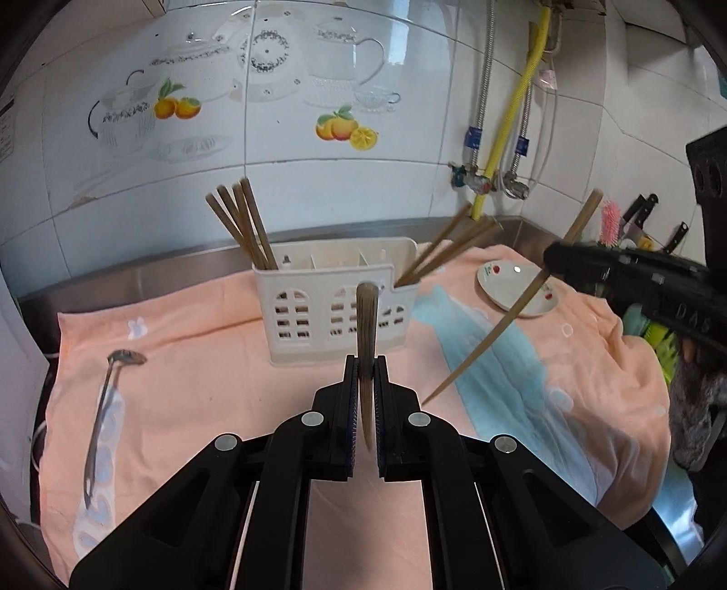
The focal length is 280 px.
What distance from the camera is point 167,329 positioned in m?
0.335

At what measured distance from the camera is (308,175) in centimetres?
37.9

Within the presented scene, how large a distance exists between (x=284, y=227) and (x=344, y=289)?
17.9 centimetres

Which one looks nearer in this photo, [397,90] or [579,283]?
[579,283]

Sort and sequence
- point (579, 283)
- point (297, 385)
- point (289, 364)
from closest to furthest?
point (579, 283) < point (297, 385) < point (289, 364)

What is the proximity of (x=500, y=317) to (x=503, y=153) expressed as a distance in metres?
0.336

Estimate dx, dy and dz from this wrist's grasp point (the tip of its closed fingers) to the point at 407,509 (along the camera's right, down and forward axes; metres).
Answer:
(0.040, 0.174, 0.078)

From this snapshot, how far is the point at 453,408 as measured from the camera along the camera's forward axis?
0.315m

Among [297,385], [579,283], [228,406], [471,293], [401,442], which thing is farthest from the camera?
[471,293]

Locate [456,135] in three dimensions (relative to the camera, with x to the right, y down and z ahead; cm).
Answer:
(16.8, -29.3, 44.1)

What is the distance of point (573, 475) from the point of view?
219 mm

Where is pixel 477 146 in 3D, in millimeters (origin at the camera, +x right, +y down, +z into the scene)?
(201, -264, 426)

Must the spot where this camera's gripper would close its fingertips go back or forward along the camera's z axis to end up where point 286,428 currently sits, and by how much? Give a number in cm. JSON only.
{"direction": "back", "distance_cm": 5.6}

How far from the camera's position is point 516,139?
463mm

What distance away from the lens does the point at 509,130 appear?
1.399 feet

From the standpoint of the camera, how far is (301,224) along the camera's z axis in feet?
1.376

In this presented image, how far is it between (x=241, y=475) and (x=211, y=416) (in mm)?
265

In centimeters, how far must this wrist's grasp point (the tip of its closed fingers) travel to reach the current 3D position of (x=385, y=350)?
26.1

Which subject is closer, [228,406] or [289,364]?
[228,406]

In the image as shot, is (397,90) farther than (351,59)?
Yes

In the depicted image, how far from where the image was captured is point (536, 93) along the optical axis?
1.443ft

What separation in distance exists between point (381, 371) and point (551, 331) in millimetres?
478

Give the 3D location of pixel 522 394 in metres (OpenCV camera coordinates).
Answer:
(0.219, 0.142, 0.330)

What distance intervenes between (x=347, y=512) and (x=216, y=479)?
22.1cm

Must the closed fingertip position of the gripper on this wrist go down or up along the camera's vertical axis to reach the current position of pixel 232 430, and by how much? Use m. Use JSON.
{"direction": "down", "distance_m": 0.117}

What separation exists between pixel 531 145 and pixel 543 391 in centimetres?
56.2

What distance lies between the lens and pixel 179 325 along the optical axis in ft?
1.124
